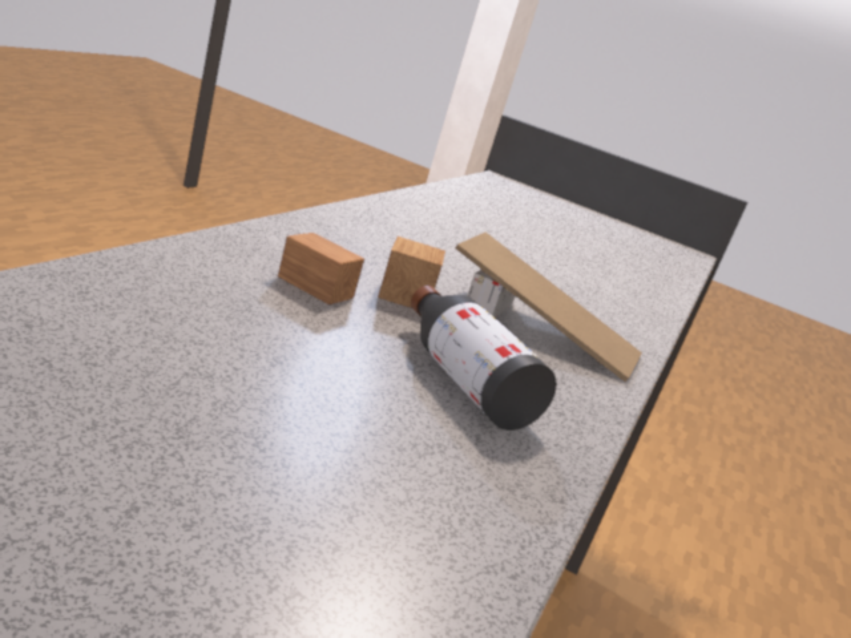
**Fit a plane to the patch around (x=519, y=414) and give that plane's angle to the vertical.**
0°

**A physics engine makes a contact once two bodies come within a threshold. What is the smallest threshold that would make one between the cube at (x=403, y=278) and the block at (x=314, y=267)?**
1.2 inches

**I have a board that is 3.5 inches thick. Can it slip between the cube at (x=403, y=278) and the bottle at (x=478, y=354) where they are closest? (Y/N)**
N

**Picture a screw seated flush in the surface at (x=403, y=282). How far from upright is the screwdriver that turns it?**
90°

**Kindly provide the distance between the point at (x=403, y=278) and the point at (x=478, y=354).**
7.9 inches

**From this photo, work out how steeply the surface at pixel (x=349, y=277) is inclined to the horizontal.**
90°

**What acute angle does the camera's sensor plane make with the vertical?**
22°

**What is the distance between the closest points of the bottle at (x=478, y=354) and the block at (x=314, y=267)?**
2.6 inches

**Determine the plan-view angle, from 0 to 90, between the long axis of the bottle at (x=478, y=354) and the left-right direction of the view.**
62°

